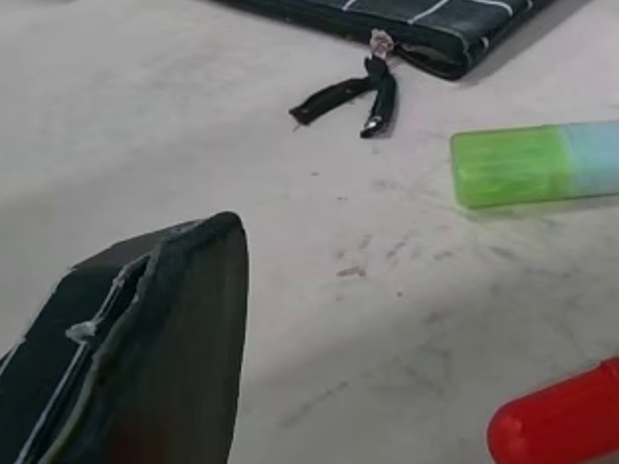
The distance from the camera to the spot at 568,435 is 16.6 cm.
Ranking the spot at 78,216 and the spot at 20,111 by depth, the farther comes out as the spot at 20,111.
The camera sees the spot at 471,101 at a depth of 29.1 cm.
Comparing the spot at 586,6 with the spot at 600,435, the nearer to the camera is the spot at 600,435.
The estimated distance from the spot at 568,435 to the spot at 600,435 is 0.7 cm.
